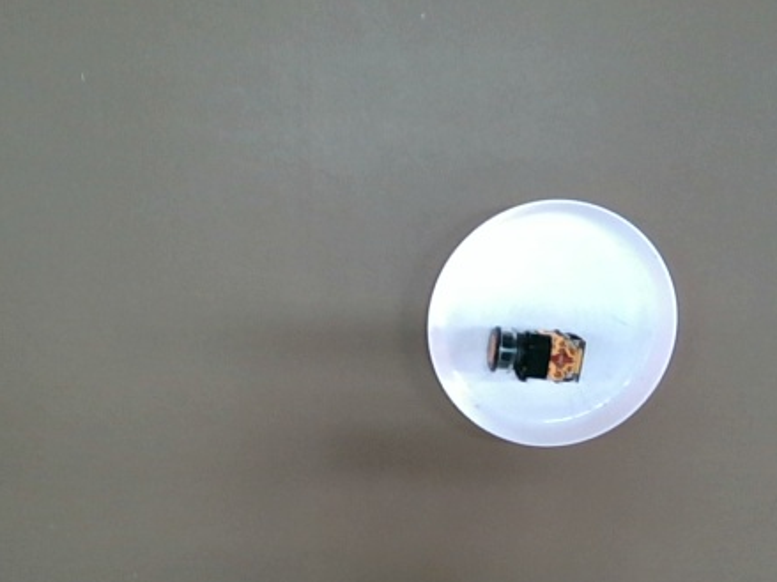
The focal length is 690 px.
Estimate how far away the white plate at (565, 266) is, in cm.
51.0
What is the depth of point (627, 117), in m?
0.484
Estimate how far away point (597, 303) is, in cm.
51.3
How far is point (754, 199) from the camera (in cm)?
49.9
